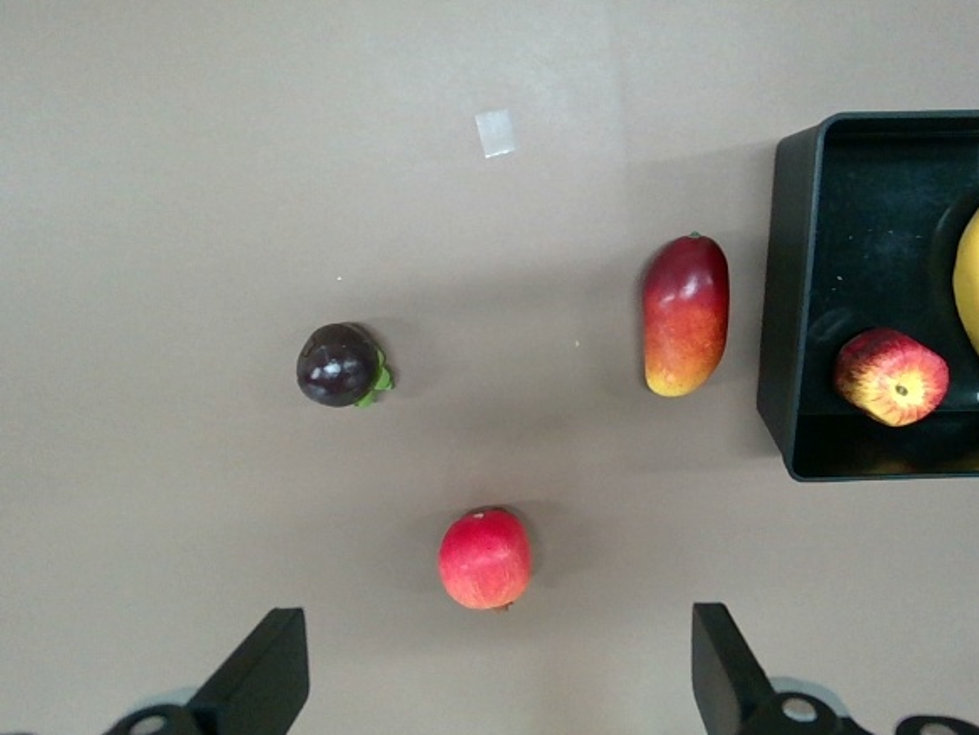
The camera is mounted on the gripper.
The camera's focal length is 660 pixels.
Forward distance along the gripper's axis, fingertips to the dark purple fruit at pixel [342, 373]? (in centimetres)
31.3
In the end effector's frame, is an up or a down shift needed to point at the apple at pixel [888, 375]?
up
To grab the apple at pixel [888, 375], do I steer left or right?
right
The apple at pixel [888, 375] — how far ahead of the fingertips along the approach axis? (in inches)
11.9
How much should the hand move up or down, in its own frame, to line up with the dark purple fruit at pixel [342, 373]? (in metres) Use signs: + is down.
-0.035
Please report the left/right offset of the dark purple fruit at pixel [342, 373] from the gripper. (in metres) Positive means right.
-0.136
